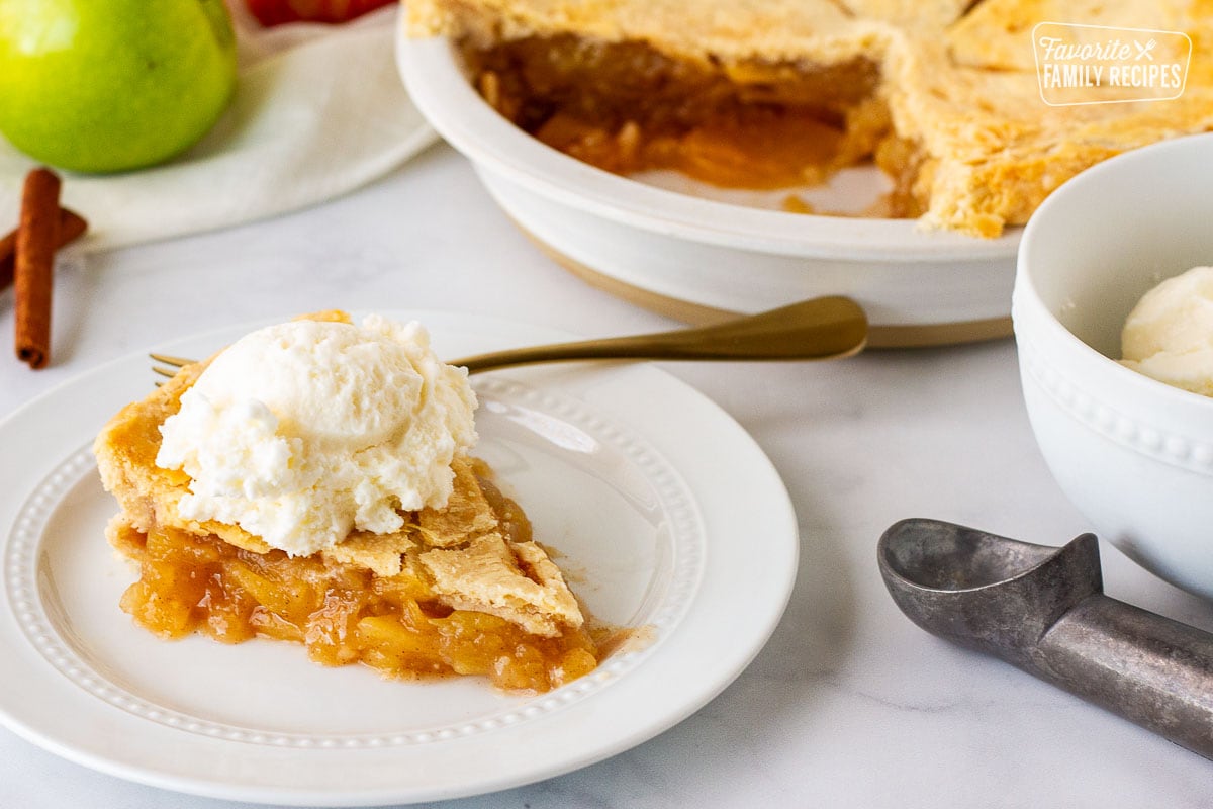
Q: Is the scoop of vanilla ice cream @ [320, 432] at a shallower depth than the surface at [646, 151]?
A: yes
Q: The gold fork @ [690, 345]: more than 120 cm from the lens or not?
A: no
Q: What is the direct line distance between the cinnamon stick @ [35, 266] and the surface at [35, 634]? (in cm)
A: approximately 17.0 cm
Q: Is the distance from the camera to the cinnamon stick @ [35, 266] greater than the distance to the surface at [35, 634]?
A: yes
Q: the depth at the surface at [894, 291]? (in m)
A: approximately 0.520 m
